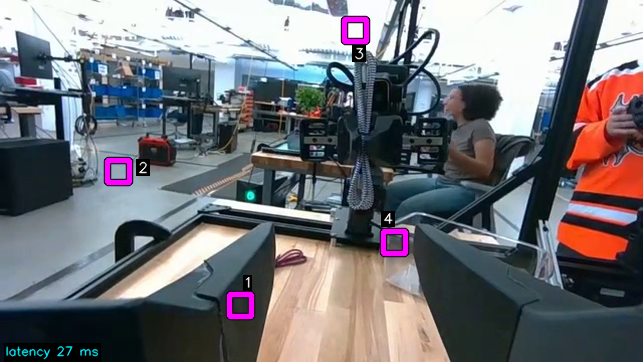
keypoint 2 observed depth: 4.3m
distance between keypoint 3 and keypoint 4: 5.0m
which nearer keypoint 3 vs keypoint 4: Keypoint 4
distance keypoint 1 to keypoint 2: 5.0m
